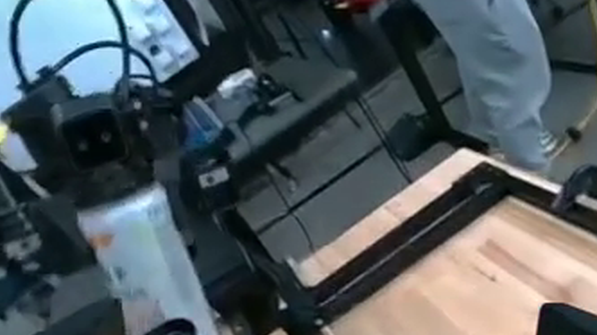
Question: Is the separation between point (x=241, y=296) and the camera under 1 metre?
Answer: yes

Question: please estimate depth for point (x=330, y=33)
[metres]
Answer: 3.571

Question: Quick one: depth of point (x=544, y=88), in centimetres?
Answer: 192.9

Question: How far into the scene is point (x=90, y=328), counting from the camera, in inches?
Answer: 3.5

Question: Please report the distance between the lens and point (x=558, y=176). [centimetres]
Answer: 217.7

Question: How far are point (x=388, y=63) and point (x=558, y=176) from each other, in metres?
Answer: 1.668

